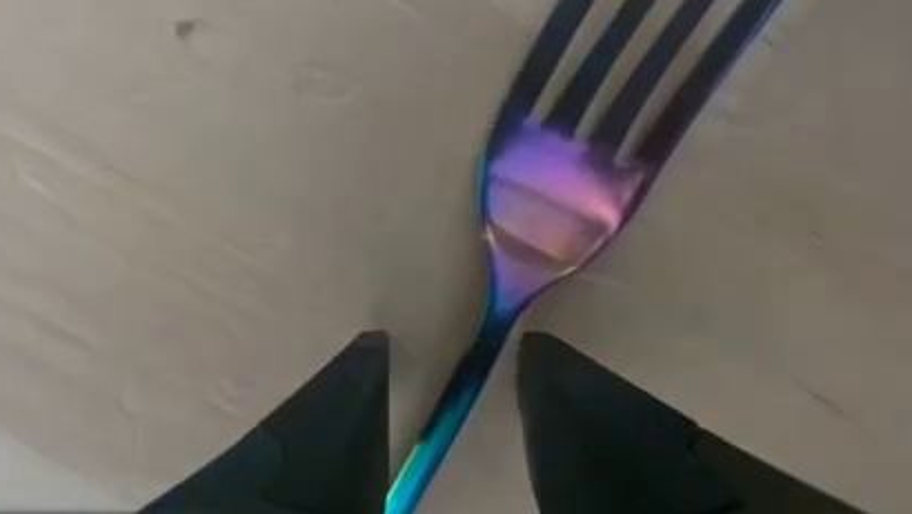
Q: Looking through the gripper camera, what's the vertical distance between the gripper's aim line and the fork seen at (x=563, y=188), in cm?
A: up 2.9
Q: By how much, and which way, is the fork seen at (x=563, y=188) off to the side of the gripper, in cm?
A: right 1.1
